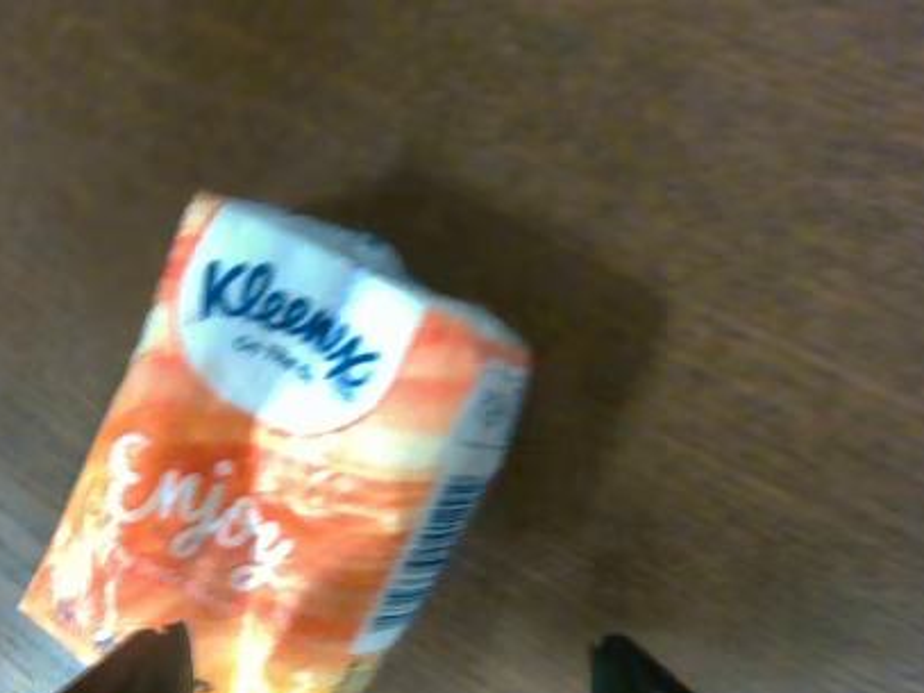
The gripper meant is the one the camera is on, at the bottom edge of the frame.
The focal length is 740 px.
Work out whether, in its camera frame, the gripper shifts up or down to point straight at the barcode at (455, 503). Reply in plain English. Camera frame says up.
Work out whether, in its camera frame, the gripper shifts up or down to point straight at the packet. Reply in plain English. Camera frame says up.
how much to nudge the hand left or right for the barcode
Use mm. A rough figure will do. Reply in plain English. About 12 mm right.
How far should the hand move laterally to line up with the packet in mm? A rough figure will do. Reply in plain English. About 10 mm left.
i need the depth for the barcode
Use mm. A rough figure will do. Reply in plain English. Roughly 101 mm from the viewpoint.
